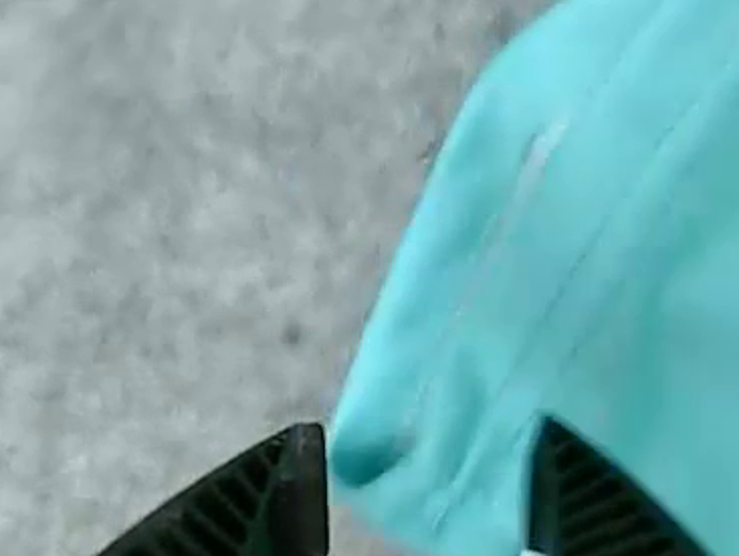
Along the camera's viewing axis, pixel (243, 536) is 11 cm out.
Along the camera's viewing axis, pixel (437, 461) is 15 cm out.
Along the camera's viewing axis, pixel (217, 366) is 16 cm out.
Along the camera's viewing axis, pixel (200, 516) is 11 cm out.
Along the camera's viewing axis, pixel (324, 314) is 16 cm out.
